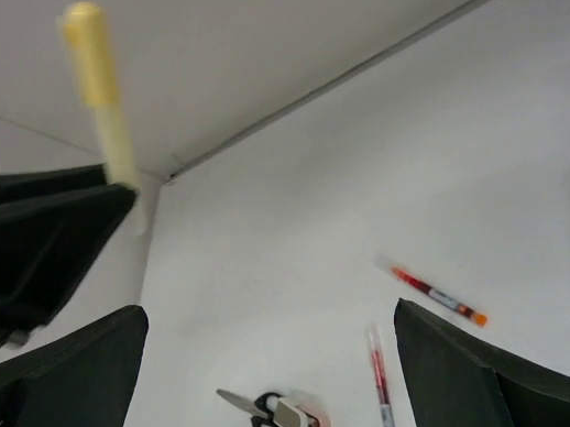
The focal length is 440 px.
Listing the yellow highlighter at pixel (83, 24) and the red pen at pixel (374, 336) by position from left to right, someone accidentally reversed the order. Which ended up first, the yellow highlighter at pixel (83, 24) or the red pen at pixel (374, 336)?
(A) the red pen (B) the yellow highlighter
A
When painting this scene from back to front, would the yellow highlighter at pixel (83, 24) be painted after the red pen at pixel (374, 336)?
(A) no (B) yes
B
Which side of the red pen at pixel (374, 336) would you tap to send it away from the middle of the picture, right or left?
(A) right (B) left
B
To get the red pen at pixel (374, 336) sharp after focusing on the yellow highlighter at pixel (83, 24), would the focus have to move closer in?
(A) yes (B) no
B
Sweeping right in the camera image, does the gripper travel toward or away from the yellow highlighter at pixel (83, 24)?
(A) away from (B) toward
A
